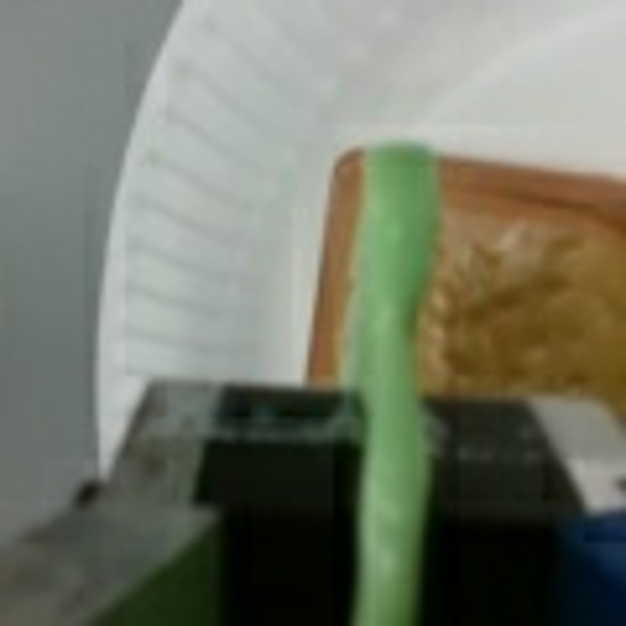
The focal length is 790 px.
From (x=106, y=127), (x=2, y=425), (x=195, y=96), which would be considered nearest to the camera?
(x=195, y=96)

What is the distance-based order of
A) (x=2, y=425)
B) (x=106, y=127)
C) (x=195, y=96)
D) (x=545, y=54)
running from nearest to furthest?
(x=545, y=54)
(x=195, y=96)
(x=106, y=127)
(x=2, y=425)

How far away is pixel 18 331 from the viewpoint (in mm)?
237

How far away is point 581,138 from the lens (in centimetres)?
11.2

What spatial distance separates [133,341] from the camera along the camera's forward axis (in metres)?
0.163

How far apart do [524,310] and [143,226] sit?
0.276 feet

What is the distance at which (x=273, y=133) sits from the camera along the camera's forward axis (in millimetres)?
138

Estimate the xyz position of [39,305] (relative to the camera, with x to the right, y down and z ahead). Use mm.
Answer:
(-86, -9, 228)

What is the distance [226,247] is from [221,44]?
0.118 ft

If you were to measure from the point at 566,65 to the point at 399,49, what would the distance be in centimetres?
2.6

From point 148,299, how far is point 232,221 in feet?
0.085

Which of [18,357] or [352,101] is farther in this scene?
[18,357]

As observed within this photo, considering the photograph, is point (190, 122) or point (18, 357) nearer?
point (190, 122)

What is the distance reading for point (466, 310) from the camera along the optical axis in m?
0.107

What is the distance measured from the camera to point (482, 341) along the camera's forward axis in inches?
4.17

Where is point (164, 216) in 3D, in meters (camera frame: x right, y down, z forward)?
(-0.034, -0.023, 0.153)

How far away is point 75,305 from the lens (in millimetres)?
216

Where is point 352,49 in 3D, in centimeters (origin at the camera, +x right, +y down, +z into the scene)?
(0.2, -4.6, 12.7)

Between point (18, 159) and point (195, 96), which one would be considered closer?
point (195, 96)

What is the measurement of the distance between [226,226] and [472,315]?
0.060 meters

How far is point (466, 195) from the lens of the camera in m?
0.107

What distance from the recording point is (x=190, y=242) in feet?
0.501

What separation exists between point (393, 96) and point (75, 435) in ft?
0.456
